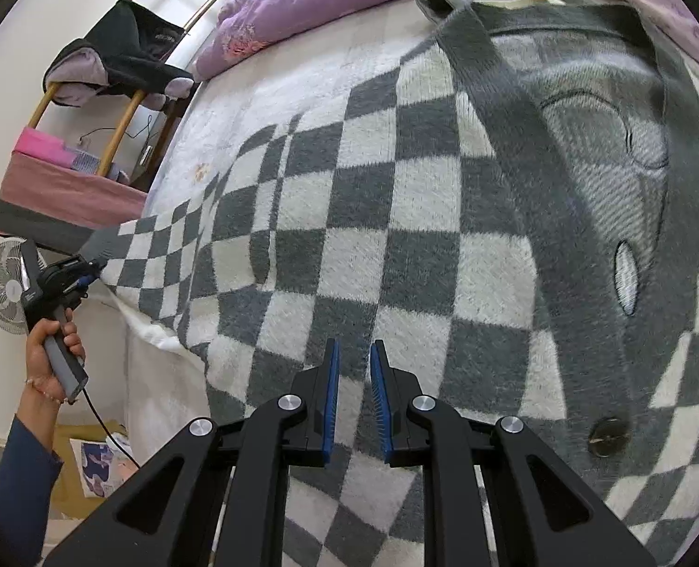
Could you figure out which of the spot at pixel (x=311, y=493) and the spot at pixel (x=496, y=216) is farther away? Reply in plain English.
Probably the spot at pixel (x=311, y=493).
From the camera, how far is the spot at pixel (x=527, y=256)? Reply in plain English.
It's roughly 131 millimeters from the lens.
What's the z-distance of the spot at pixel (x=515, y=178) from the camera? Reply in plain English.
That's 137 millimeters.
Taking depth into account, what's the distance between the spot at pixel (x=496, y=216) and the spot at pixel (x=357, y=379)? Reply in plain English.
Roughly 124 millimeters.
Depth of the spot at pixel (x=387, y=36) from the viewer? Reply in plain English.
Maybe 265 millimeters.
